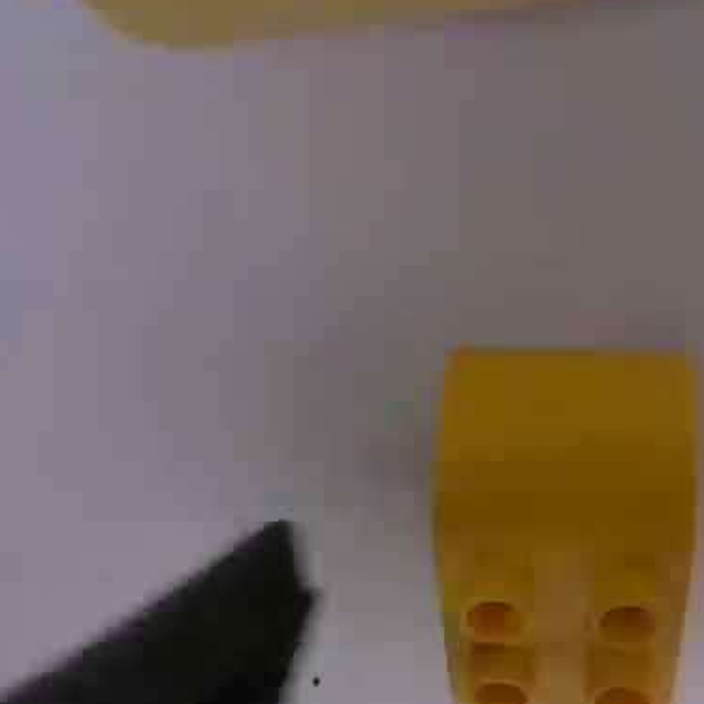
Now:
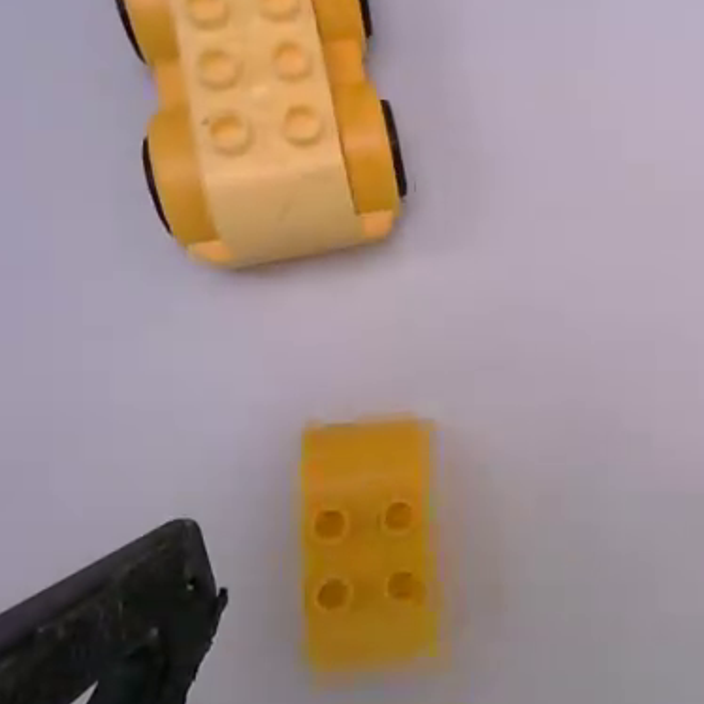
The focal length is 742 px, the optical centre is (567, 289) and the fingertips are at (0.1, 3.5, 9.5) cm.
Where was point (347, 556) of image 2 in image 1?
[525, 657]
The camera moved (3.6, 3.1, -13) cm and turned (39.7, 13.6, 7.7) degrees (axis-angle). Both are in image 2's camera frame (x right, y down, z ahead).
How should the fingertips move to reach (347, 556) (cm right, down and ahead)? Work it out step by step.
Same point in image 1: (525, 657)
Lens distortion: small
Corrected for the turn = (525, 657) rotated by (-39.7, -13.6, -7.7) degrees = (345, 2085)
Disparity in y = 2085 - 556 = 1529 px
Pixels from centre = 2085 - 289 = 1796 px
Depth = (focal length * move down - pixels from centre * move ahead) / disparity = (742 * 3.1 - 1796 * (-13)) / 1529 = (2300.2 - (-23348)) / 1529 = 25648.2 / 1529 = 16.8 cm
Right of the camera = (x - centre x) * depth / focal length = (347 - 567) * 16.8 / 742 = -5.0 cm
Down from the camera = (y - centre y) * depth / focal length = (556 - 289) * 16.8 / 742 = 6.0 cm
Offset = (right, down, depth) - fingertips = (-5.0, 6.0, 16.8) - (0.1, 3.5, 9.5) = (-5.1, 2.5, 7.3) cm
Would the fingertips close on that exact spot? no
